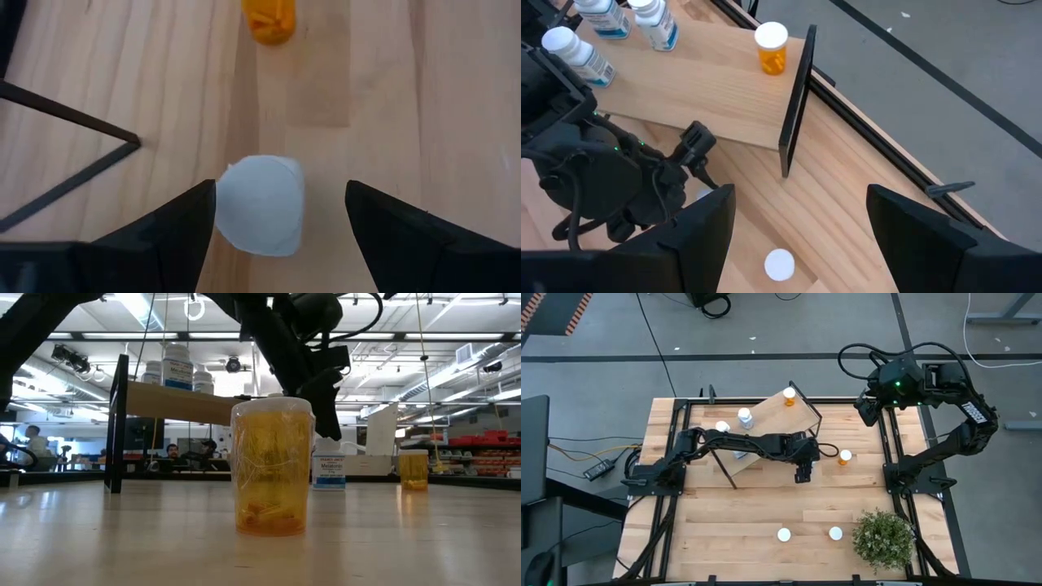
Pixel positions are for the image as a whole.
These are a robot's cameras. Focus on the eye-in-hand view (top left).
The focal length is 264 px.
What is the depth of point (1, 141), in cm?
25.0
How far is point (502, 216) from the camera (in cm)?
16.3
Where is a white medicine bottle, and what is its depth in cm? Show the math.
Pixel: (260, 205)
Opposite edges: (258, 254), (261, 155)
Size in pixels = sqrt((261 - 258)^2 + (254 - 155)^2) = 99 px
Real size ≈ 4.1 cm
Distance from the camera = focal length * real size / size in pixels = 264 * 4.1 / 99 = 10.9 cm
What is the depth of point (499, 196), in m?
0.17
